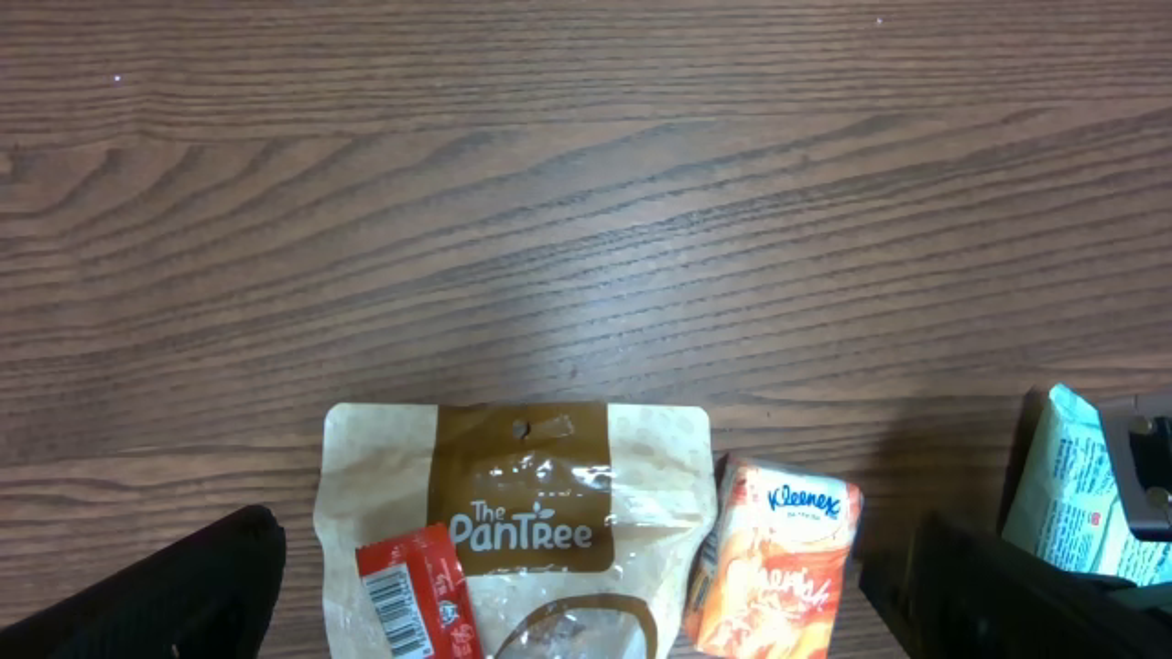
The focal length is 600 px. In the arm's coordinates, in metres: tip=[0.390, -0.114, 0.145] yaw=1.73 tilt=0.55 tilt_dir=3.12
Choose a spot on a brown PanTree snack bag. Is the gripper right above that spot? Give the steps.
Brown PanTree snack bag: pixel (519, 509)
Going straight down, the gripper lands at: (547, 445)
Offset right in the picture ≈ -0.011 m
Offset up in the picture ≈ -0.024 m
Picture right, in the arm's axes = (cos(yaw), sin(yaw)) = (cos(1.73), sin(1.73)) = (-0.159, 0.987)
Picture up, in the arm's axes = (-sin(yaw), cos(yaw)) = (-0.987, -0.159)
Move = offset right · picture right + offset up · picture up = -0.011 · (-0.159, 0.987) + (-0.024) · (-0.987, -0.159) = (0.025, -0.007) m
New position = tip + move = (0.390, -0.114) + (0.025, -0.007) = (0.415, -0.121) m
Distance to move = √(0.025² + (-0.007)²) = 0.026 m
Lined up (within 0.02 m)? 0.026 ≥ 0.02, so no
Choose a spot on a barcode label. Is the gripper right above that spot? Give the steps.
Barcode label: pixel (396, 612)
Going straight down, the gripper lands at: (547, 445)
Offset right in the picture ≈ -0.052 m
Offset up in the picture ≈ -0.054 m
Picture right, in the arm's axes = (cos(yaw), sin(yaw)) = (cos(1.73), sin(1.73)) = (-0.159, 0.987)
Picture up, in the arm's axes = (-sin(yaw), cos(yaw)) = (-0.987, -0.159)
Move = offset right · picture right + offset up · picture up = -0.052 · (-0.159, 0.987) + (-0.054) · (-0.987, -0.159) = (0.062, -0.043) m
New position = tip + move = (0.390, -0.114) + (0.062, -0.043) = (0.452, -0.157) m
Distance to move = √(0.062² + (-0.043)²) = 0.075 m
Lined up (within 0.02 m)? 0.075 ≥ 0.02, so no
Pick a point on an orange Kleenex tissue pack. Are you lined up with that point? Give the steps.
Orange Kleenex tissue pack: pixel (775, 561)
Going straight down, the gripper lands at: (547, 445)
Offset right in the picture ≈ 0.086 m
Offset up in the picture ≈ -0.041 m
Picture right, in the arm's axes = (cos(yaw), sin(yaw)) = (cos(1.73), sin(1.73)) = (-0.159, 0.987)
Picture up, in the arm's axes = (-sin(yaw), cos(yaw)) = (-0.987, -0.159)
Move = offset right · picture right + offset up · picture up = 0.086 · (-0.159, 0.987) + (-0.041) · (-0.987, -0.159) = (0.027, 0.091) m
New position = tip + move = (0.390, -0.114) + (0.027, 0.091) = (0.417, -0.023) m
Distance to move = √(0.027² + 0.091²) = 0.095 m
Lined up (within 0.02 m)? 0.095 ≥ 0.02, so no
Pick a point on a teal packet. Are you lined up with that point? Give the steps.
Teal packet: pixel (1074, 493)
Going straight down, the gripper lands at: (547, 445)
Offset right in the picture ≈ 0.217 m
Offset up in the picture ≈ -0.019 m
Picture right, in the arm's axes = (cos(yaw), sin(yaw)) = (cos(1.73), sin(1.73)) = (-0.159, 0.987)
Picture up, in the arm's axes = (-sin(yaw), cos(yaw)) = (-0.987, -0.159)
Move = offset right · picture right + offset up · picture up = 0.217 · (-0.159, 0.987) + (-0.019) · (-0.987, -0.159) = (-0.016, 0.217) m
New position = tip + move = (0.390, -0.114) + (-0.016, 0.217) = (0.374, 0.103) m
Distance to move = √((-0.016)² + 0.217²) = 0.218 m
Lined up (within 0.02 m)? 0.218 ≥ 0.02, so no
